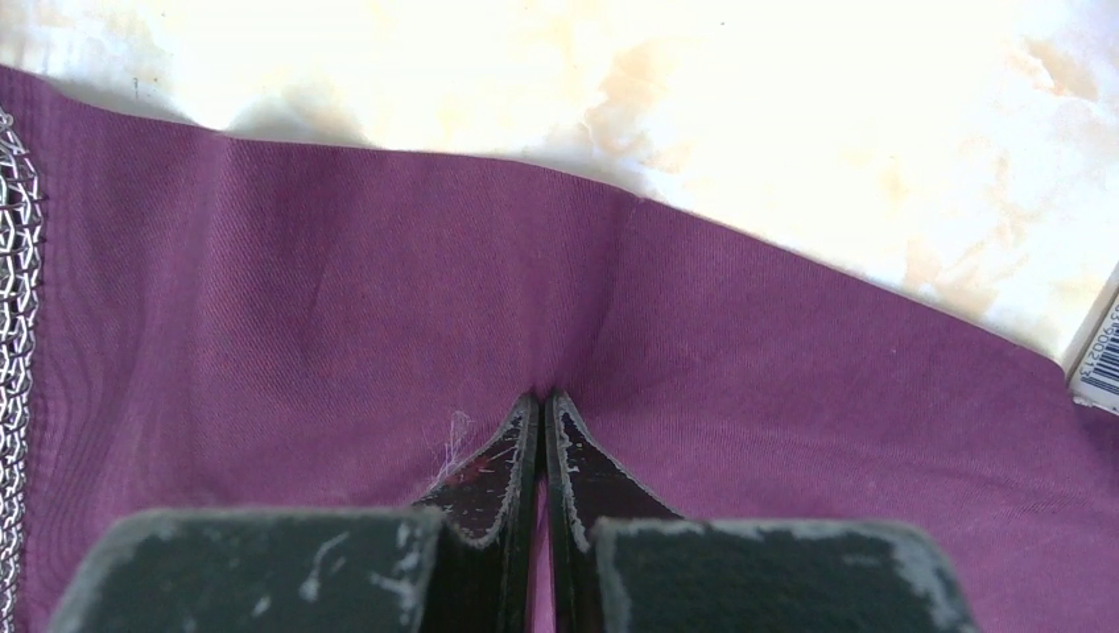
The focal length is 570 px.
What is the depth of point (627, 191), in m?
0.135
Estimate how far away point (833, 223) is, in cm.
13.9
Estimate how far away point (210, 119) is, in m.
0.128
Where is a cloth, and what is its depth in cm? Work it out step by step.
Position in the image: (316, 302)
Edges: (35, 351), (1032, 352)
Apparent size = sqrt((1032 - 35)**2 + (352 - 351)**2) = 997 px
Real size ~ 25.5 cm
Distance = focal length * real size / apparent size = 570 * 25.5 / 997 = 14.6 cm
